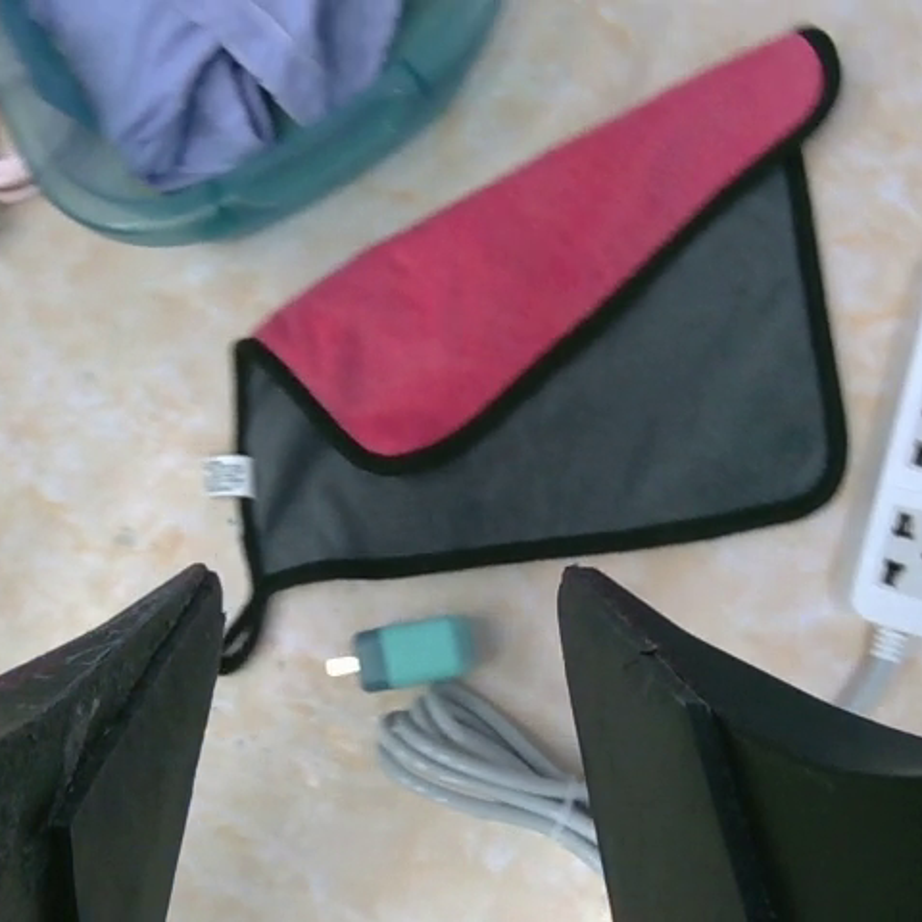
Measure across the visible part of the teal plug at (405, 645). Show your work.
Actual size: about 2.7 cm
Endpoints: (402, 623), (412, 686)
Size in the image = sqrt((412 - 402)^2 + (686 - 623)^2) = 64 px
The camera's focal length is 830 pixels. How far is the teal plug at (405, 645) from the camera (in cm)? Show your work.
Depth = focal length * actual size / size in the image = 830 * 2.7 / 64 = 35.0 cm
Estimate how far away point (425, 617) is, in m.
0.399
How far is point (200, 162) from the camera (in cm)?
44.1
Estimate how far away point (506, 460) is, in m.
0.398
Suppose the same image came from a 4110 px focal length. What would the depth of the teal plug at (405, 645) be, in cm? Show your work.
Depth = focal length * actual size / size in the image = 4110 * 2.7 / 64 = 173.4 cm
